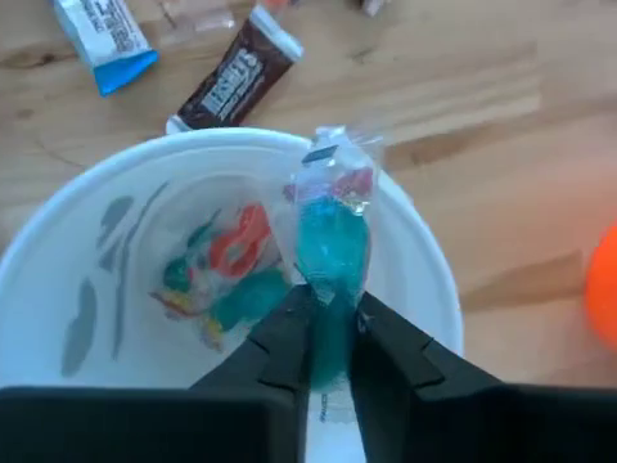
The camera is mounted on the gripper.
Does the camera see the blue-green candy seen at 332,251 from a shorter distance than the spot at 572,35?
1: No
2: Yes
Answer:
2
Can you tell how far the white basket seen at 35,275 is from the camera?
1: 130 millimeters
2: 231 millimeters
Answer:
1
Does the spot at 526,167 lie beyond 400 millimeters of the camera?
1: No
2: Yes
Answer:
1
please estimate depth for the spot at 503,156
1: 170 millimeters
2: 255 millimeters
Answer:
2
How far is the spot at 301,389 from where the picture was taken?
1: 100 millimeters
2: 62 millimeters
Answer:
2
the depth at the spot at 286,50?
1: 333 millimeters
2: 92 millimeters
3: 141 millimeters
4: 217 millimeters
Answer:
4
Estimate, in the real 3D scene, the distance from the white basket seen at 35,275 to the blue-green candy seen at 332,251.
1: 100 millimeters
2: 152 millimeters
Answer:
1
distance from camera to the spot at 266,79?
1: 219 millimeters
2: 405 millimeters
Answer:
1
